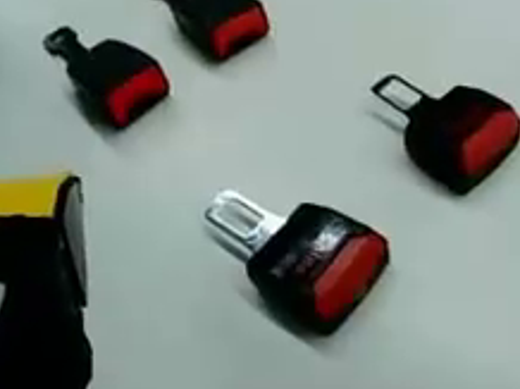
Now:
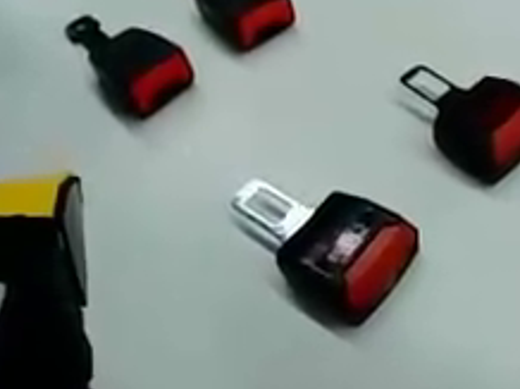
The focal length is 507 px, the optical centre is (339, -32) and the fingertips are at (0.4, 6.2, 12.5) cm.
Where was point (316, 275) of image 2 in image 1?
[285, 286]
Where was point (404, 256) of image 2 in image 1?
[374, 267]
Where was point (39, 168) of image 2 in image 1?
[36, 170]
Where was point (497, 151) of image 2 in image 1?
[468, 161]
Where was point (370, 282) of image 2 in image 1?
[340, 293]
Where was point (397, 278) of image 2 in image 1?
[367, 288]
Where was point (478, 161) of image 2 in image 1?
[449, 171]
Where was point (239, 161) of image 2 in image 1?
[213, 171]
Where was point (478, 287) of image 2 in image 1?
[449, 296]
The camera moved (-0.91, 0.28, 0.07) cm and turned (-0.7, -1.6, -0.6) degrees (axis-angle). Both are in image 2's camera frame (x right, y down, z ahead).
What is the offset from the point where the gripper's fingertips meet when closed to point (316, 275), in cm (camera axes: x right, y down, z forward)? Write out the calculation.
Same point in image 1: (285, 286)
Lens distortion: too large to triangulate
Depth: about 17.6 cm
Right of the camera: about -1.0 cm
Down from the camera: about 12.3 cm
Offset = (right, down, depth) - fingertips = (-1.0, 12.3, 17.6) - (0.4, 6.2, 12.5) = (-1.4, 6.1, 5.1) cm
Between the fingers? no
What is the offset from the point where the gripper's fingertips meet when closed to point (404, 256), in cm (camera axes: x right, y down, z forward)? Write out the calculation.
Same point in image 1: (374, 267)
Lens distortion: too large to triangulate
Depth: about 19.0 cm
Right of the camera: about 2.8 cm
Down from the camera: about 12.3 cm
Offset = (right, down, depth) - fingertips = (2.8, 12.3, 19.0) - (0.4, 6.2, 12.5) = (2.4, 6.1, 6.5) cm
Between the fingers? no
